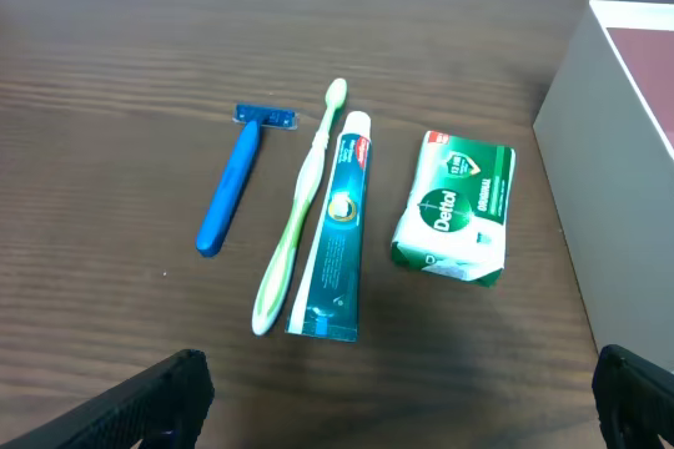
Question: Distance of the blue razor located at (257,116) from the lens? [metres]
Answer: 0.274 m

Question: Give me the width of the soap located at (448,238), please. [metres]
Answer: 0.051 m

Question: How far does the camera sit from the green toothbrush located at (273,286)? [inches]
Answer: 8.0 in

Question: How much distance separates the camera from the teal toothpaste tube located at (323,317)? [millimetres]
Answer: 197 mm

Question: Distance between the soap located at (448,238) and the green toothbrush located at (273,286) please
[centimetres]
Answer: 9.1 cm

